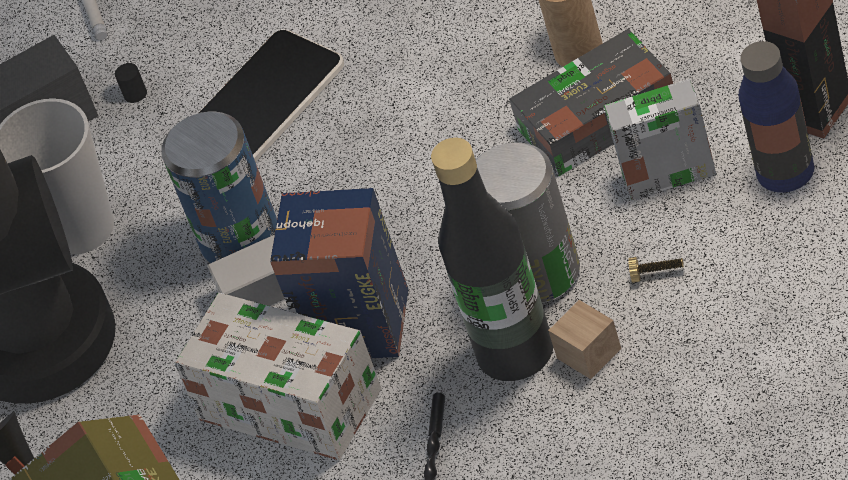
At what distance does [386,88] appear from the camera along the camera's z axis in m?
3.026

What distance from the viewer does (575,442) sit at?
2755 mm

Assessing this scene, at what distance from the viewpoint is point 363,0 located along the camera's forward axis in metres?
3.096

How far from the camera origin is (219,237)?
9.522ft

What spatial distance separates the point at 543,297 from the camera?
2.836 meters

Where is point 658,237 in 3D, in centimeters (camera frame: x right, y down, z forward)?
(18.1, -0.2, 286.3)

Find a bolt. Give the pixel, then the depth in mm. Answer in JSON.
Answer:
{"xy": [650, 267], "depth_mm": 2831}

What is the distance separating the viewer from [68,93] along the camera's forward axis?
119.87 inches

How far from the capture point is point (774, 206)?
112.52 inches

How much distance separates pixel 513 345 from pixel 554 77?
268mm

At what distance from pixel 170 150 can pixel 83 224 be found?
13.0 cm

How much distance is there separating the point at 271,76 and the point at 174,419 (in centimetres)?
34.4

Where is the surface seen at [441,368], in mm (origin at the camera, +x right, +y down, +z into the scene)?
(13, 98, 2827)

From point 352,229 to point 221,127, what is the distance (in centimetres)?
16.3

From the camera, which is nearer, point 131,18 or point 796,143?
point 796,143

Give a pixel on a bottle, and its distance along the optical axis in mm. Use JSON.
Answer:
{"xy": [774, 120], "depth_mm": 2801}

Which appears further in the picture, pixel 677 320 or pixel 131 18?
pixel 131 18

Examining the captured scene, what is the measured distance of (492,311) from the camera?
274.0 cm
